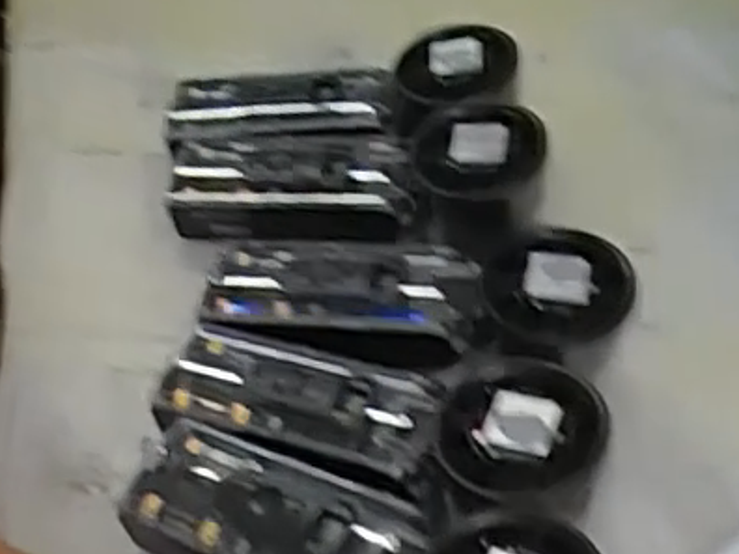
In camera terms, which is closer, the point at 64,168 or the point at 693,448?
the point at 693,448

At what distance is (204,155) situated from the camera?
51.6 cm

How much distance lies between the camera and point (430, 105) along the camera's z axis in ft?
1.606

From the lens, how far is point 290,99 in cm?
52.8

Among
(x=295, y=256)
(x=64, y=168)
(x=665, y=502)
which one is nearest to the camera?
(x=665, y=502)

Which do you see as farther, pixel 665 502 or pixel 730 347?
pixel 730 347

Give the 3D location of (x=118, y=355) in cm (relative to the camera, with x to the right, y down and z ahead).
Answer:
(-10.4, 3.2, 46.5)

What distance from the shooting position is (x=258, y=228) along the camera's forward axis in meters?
0.476

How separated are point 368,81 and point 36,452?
0.737ft

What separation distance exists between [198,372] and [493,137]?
0.154 metres

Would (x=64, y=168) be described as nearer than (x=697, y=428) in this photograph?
No

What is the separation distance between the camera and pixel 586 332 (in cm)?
39.2

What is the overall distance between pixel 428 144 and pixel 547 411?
0.512 ft

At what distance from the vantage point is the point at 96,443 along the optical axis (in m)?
0.433

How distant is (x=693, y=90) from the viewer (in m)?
0.596

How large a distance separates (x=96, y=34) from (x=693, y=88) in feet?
1.094

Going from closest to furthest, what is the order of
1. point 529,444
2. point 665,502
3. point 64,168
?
point 529,444, point 665,502, point 64,168

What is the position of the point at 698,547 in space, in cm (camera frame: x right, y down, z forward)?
(11.6, 9.5, 39.5)

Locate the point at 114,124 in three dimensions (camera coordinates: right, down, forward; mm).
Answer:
(-128, -77, 563)

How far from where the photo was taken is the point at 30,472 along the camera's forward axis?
430 millimetres

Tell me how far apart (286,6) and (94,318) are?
0.753 ft

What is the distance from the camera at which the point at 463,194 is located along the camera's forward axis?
0.455 metres

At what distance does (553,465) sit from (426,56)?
0.721 ft
